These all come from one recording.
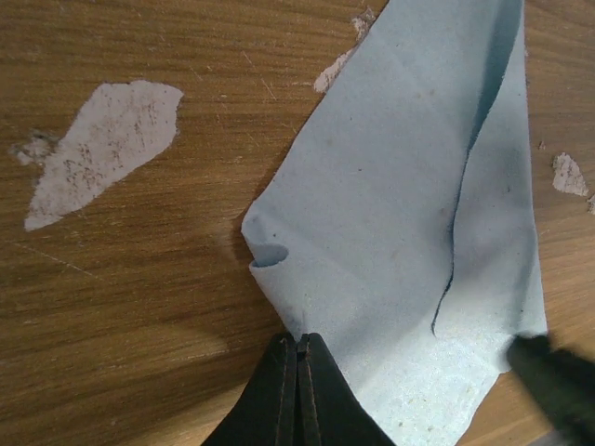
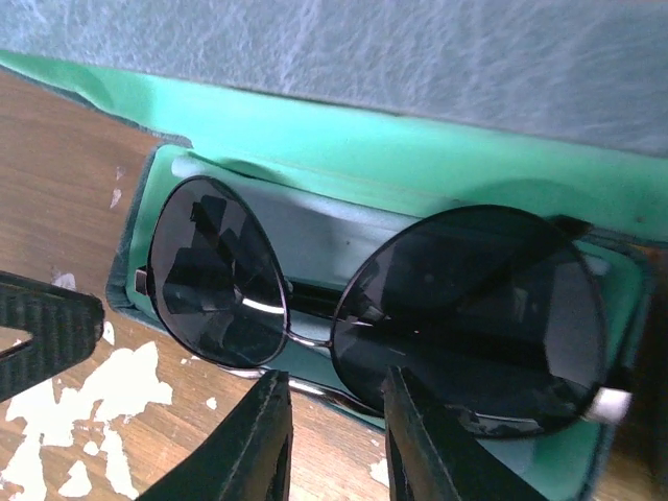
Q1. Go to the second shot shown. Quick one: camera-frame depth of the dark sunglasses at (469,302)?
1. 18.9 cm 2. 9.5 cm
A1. 2

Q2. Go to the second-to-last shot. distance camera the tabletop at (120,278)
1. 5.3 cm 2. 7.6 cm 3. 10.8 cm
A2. 2

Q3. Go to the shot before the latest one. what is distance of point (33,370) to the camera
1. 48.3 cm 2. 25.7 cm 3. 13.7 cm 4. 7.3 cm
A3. 4

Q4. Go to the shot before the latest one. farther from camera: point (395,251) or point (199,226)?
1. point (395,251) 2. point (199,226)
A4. 1

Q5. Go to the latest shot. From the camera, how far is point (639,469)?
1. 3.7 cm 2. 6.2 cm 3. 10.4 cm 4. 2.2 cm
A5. 3

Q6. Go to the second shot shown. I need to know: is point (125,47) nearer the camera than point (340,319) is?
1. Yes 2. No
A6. 1

